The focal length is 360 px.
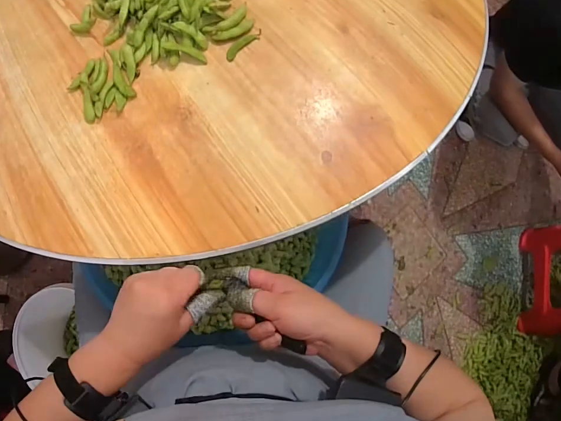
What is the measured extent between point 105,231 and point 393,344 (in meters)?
0.319

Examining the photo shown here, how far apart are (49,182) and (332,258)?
15.13 inches

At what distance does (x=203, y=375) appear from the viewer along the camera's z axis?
33.3 cm

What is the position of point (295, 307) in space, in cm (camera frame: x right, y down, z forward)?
(1.6, 8.9, 32.9)

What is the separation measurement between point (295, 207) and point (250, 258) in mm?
170

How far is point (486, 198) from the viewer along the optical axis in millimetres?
1208

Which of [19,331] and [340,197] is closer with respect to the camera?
[340,197]

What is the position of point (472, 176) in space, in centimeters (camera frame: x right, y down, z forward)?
(72.8, -11.6, 121.7)

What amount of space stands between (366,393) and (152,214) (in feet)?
0.923

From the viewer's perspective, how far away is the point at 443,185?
46.97 inches

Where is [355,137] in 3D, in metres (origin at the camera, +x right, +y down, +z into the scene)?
(0.084, -0.079, 0.391)

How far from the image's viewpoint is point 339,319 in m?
0.331

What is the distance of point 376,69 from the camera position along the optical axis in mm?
411

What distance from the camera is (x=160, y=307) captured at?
0.977 ft

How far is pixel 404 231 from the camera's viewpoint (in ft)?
3.796

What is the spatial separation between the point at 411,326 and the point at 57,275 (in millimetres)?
1198

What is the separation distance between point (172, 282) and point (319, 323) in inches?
5.51

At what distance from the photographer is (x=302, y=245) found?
0.567 meters

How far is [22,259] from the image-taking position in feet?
3.304

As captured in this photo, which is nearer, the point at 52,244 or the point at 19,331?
the point at 52,244
